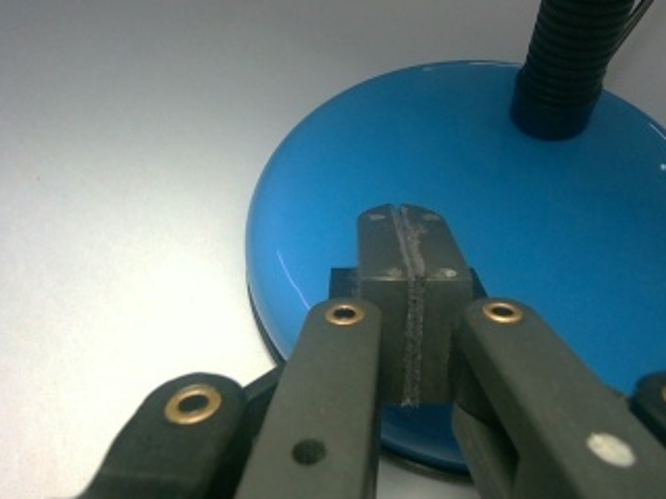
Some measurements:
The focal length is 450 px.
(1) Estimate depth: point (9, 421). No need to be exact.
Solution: The distance from the camera to point (9, 421) is 5 in.
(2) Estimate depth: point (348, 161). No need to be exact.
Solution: The distance from the camera to point (348, 161) is 5 in.
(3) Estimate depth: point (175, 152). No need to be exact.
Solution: The distance from the camera to point (175, 152) is 7 in.
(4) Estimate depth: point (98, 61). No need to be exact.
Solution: The distance from the camera to point (98, 61) is 9 in.
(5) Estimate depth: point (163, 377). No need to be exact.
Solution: The distance from the camera to point (163, 377) is 5 in.
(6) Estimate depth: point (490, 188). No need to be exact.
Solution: The distance from the camera to point (490, 188) is 5 in.
